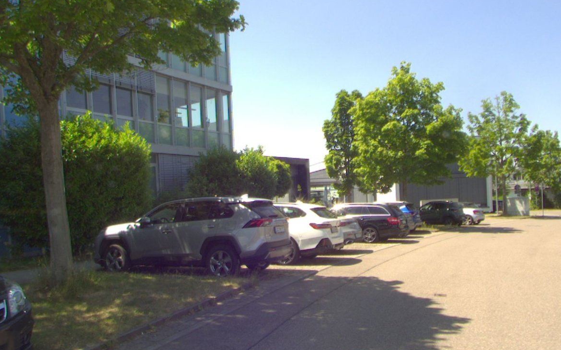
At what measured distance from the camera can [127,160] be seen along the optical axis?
550 inches

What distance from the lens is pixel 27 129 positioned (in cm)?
1422

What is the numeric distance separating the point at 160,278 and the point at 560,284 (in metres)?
7.49

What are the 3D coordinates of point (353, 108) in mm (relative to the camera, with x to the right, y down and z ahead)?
(4150, -3632, 27394)

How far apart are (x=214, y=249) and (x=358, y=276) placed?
311cm

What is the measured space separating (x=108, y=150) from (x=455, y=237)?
50.7 feet

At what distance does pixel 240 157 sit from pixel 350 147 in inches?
449

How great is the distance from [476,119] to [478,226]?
13.5 meters

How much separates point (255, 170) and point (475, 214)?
51.4 ft

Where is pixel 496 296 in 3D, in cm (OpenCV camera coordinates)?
(357, 194, 778)

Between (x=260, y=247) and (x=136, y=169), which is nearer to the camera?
(x=260, y=247)

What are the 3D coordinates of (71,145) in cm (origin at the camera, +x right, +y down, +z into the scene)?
(-567, -77, 1268)

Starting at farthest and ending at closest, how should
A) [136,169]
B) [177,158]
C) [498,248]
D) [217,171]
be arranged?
[177,158], [217,171], [498,248], [136,169]

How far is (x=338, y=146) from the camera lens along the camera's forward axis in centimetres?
3128

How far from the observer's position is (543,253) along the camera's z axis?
14489 millimetres

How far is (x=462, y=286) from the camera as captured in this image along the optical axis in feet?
28.6

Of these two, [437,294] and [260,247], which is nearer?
[437,294]

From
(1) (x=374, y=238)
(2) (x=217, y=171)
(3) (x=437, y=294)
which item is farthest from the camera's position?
(2) (x=217, y=171)

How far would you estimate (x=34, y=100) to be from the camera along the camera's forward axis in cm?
834

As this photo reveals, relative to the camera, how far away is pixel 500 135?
37.2m

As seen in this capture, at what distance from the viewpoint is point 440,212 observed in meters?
28.0

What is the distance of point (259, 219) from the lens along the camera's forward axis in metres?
9.16

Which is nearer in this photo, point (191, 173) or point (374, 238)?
point (374, 238)
